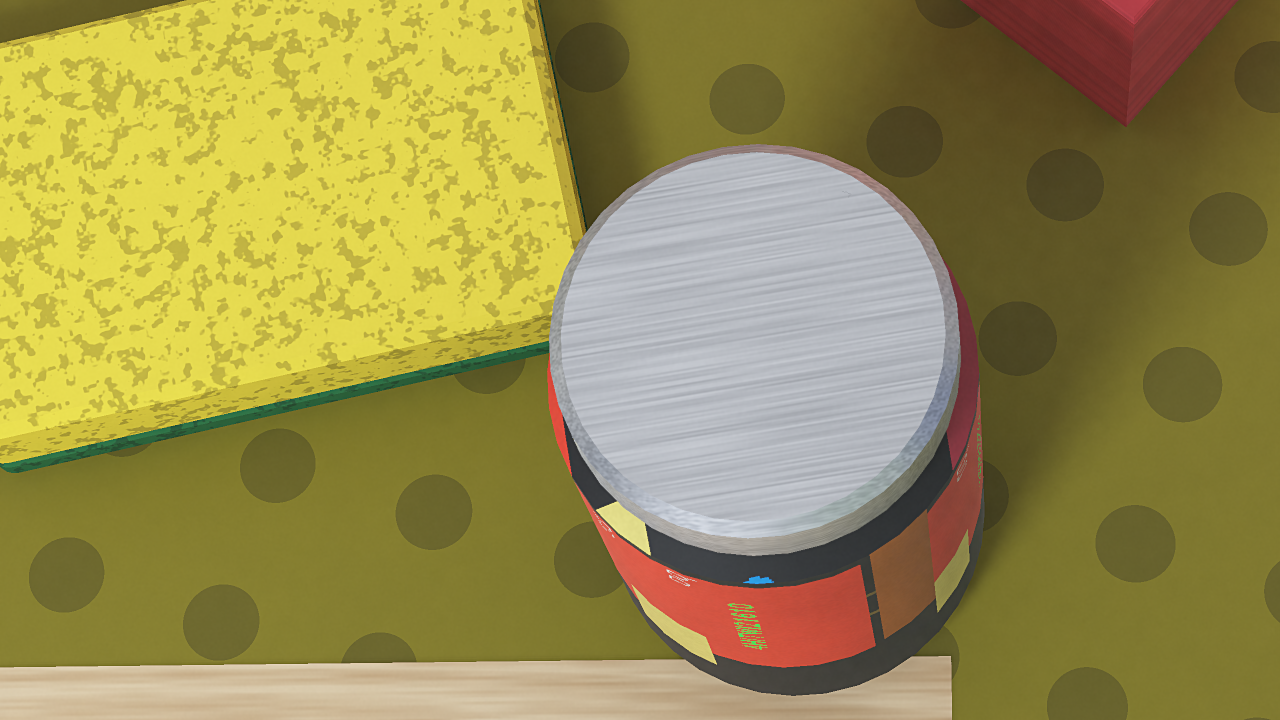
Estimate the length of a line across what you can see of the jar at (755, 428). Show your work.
Physical span ≈ 6.4 cm
Opposite edges: (588, 510), (972, 324)
Apparent span = sqrt((972 - 588)^2 + (510 - 324)^2) = 427 px
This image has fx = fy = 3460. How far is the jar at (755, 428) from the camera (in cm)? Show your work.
Distance from the camera = focal length * physical span / apparent span = 3460 * 6.4 / 427 = 51.9 cm
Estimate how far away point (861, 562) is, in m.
0.516
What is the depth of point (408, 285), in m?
0.607
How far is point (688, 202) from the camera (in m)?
0.511
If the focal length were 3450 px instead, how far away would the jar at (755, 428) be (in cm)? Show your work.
Distance from the camera = focal length * physical span / apparent span = 3450 * 6.4 / 427 = 51.7 cm
